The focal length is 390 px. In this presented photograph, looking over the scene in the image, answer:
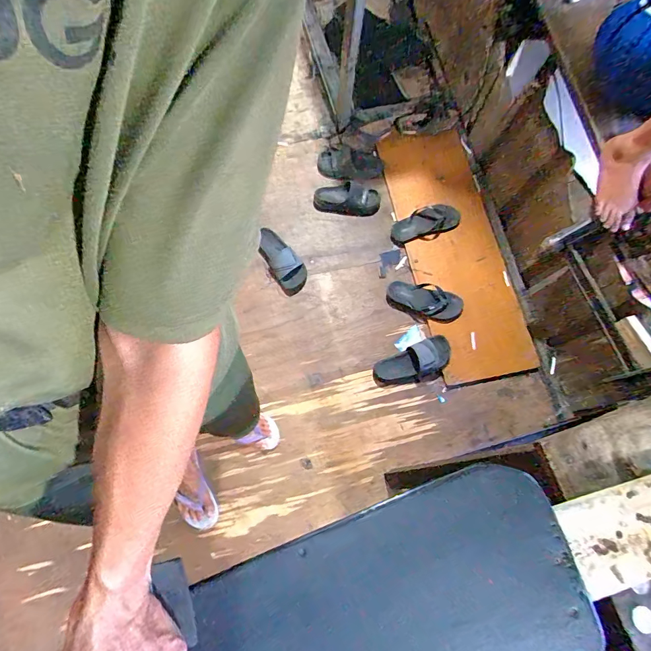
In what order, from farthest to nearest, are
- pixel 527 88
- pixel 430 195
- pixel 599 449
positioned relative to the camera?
pixel 430 195 → pixel 527 88 → pixel 599 449

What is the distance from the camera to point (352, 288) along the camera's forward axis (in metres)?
1.482

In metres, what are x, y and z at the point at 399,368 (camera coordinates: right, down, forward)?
(0.269, 0.155, 1.438)

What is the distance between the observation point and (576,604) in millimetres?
431

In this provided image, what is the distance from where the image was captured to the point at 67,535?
1.216 meters

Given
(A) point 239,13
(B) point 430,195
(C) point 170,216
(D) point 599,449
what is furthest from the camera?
(B) point 430,195

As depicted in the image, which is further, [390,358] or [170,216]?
[390,358]

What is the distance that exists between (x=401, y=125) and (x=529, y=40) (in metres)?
0.561

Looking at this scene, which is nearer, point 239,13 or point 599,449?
point 239,13

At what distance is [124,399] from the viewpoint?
10.13 inches

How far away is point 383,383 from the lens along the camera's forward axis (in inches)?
55.14

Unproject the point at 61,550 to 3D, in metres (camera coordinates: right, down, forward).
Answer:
(-0.803, 0.683, 1.197)

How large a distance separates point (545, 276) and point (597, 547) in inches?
39.84

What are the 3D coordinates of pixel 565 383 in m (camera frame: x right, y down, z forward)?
(0.864, 0.210, 1.418)

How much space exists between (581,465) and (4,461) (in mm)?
631

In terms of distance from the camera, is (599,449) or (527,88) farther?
(527,88)

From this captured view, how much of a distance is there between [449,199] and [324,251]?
0.553m

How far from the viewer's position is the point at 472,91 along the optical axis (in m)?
1.662

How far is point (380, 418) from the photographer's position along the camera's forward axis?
53.38 inches

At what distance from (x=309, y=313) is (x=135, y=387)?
1220 millimetres

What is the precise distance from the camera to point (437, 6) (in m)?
1.950

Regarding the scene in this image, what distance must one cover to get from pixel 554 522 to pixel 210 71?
535mm

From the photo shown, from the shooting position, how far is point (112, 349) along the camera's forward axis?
0.251m
